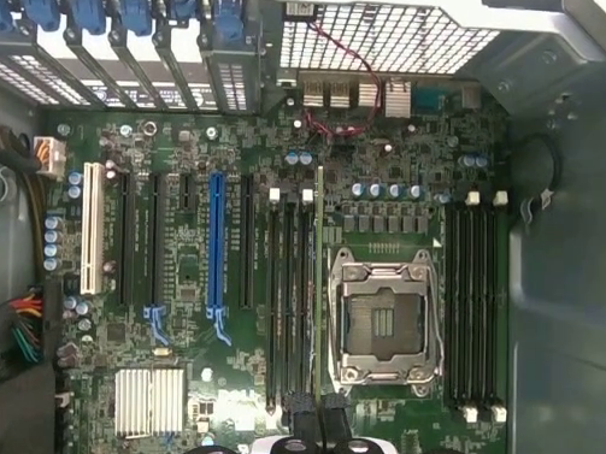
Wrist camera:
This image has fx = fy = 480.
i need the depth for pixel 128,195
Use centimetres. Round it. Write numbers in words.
Thirty-one centimetres.
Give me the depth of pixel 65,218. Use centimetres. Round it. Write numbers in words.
Thirty-two centimetres.
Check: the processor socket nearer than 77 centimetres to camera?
Yes.
